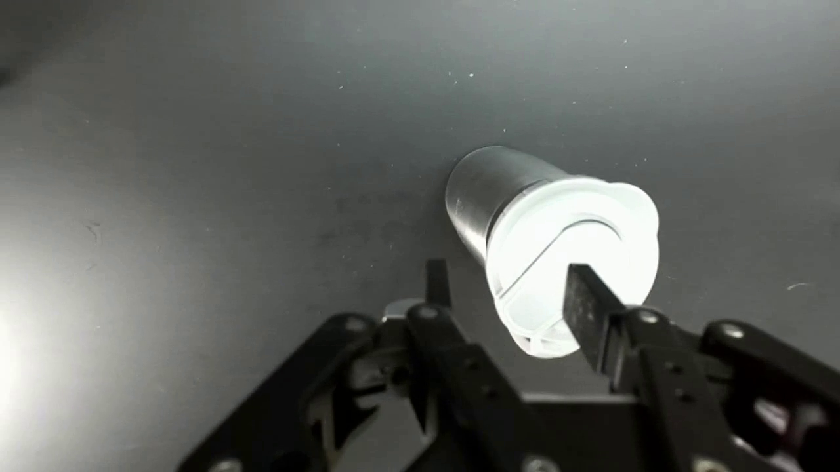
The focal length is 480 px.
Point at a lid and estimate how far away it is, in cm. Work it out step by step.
Pixel: (581, 220)
Edge pixels: (497, 308), (650, 199)
Size in the image = √((650 − 497)² + (308 − 199)²) = 188 px
True size ≈ 9.2 cm
Depth = focal length × true size ÷ size in the image = 480 × 9.2 ÷ 188 = 23.5 cm
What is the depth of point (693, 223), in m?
0.492
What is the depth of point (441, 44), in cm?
44.2
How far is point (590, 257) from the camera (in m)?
0.239
